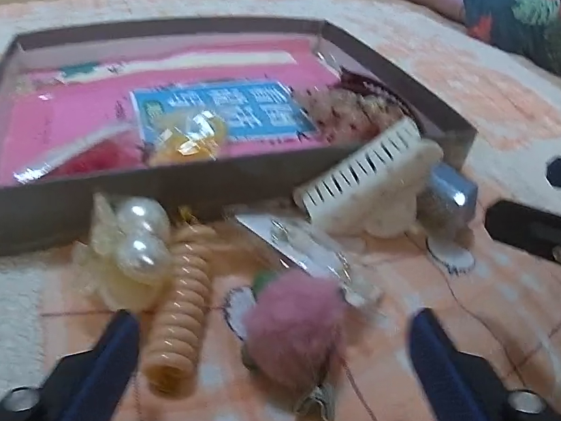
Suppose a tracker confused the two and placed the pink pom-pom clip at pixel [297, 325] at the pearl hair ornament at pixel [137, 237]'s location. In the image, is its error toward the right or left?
Left
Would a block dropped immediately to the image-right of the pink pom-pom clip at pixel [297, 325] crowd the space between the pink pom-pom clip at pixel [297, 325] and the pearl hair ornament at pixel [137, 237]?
No
